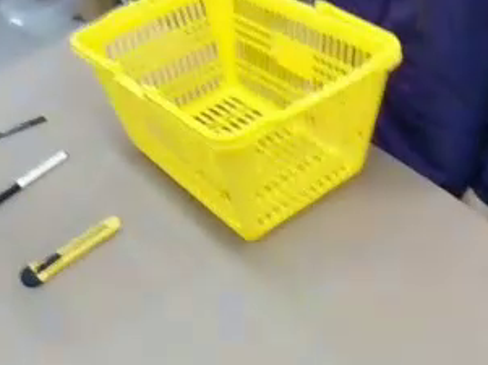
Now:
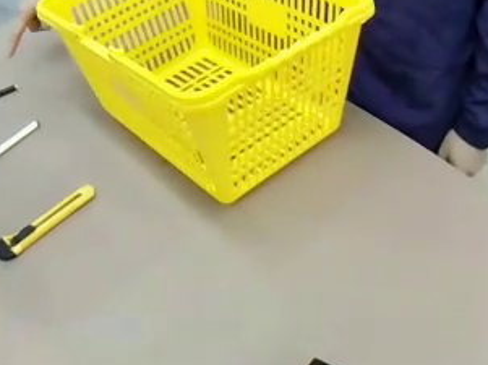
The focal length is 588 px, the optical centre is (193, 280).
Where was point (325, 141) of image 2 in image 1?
[348, 182]
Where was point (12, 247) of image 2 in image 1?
[37, 274]
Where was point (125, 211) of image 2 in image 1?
[150, 244]
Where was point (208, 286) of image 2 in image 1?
[230, 320]
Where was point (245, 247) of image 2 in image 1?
[267, 283]
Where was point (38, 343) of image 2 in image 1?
out of view
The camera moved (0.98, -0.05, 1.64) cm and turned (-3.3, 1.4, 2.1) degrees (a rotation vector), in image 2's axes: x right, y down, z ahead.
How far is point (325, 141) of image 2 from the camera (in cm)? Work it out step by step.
Match in image 1: (348, 182)
Lens distortion: too large to triangulate
Depth by eye ≈ 69.9 cm
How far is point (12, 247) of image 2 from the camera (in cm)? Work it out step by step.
Match in image 1: (37, 274)
Lens distortion: too large to triangulate
Depth by eye ≈ 68.3 cm
